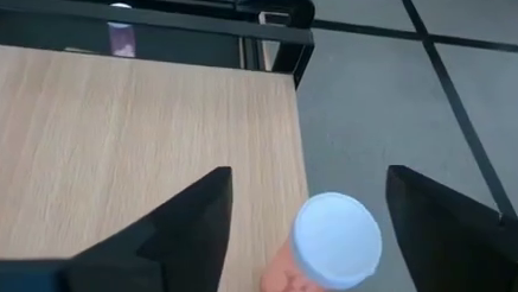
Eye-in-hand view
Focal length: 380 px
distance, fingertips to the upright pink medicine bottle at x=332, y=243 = 2.0 centimeters.
